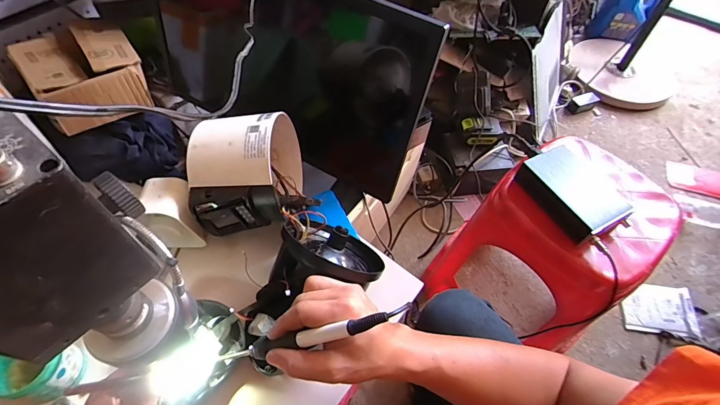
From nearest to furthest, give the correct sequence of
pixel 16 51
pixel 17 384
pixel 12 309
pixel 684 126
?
pixel 12 309
pixel 17 384
pixel 16 51
pixel 684 126

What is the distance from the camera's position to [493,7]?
107.1 cm

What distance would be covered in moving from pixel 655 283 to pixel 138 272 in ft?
4.00

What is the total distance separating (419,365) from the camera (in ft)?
1.16

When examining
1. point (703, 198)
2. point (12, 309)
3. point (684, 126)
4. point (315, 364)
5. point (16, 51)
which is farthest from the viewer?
point (684, 126)

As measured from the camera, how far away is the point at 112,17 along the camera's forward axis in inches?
34.47

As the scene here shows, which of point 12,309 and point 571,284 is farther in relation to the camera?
point 571,284

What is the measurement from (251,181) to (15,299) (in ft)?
0.96

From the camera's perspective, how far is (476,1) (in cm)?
105.0

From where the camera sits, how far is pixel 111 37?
0.83 meters

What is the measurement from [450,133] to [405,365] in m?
0.85

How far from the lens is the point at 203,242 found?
0.48m

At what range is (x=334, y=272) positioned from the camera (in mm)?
389

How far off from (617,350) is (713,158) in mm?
734

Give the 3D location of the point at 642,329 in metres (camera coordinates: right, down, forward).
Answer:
(0.709, 0.319, 0.921)

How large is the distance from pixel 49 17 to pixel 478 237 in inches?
50.58

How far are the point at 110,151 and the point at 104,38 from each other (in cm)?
25.2

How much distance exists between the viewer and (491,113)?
3.522ft

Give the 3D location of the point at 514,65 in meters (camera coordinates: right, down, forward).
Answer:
(0.466, -0.412, 1.110)

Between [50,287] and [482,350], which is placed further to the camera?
[482,350]

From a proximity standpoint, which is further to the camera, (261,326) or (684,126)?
(684,126)

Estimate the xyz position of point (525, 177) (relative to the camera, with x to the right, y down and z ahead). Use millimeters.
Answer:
(279, -42, 620)

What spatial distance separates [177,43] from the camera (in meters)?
0.92
